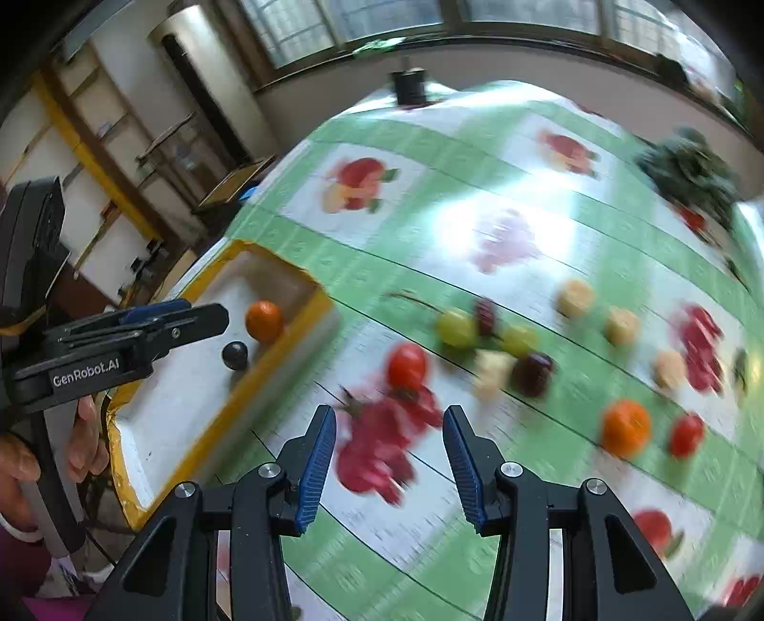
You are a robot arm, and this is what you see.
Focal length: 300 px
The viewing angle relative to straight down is 38°.
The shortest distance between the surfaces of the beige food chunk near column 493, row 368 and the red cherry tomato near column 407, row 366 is 3.3 cm.
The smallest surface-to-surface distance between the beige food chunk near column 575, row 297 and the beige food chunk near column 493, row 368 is 6.4 cm.
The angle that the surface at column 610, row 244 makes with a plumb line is 90°.
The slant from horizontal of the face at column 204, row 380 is 1°.
